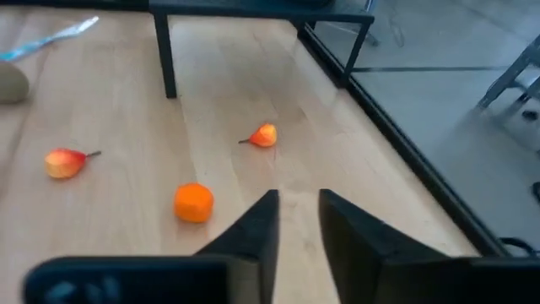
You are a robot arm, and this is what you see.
Input: If this photo were flipped top to bottom, would the orange ball appear to the right or left of the olive-brown oval fruit seen at (13, 80)?
[A] right
[B] left
Output: [A] right
Input: Suppose the olive-brown oval fruit seen at (13, 80) is centered in the frame; which way should the camera turn to center the orange ball instead, left or right?
[A] left
[B] right
Output: [B] right
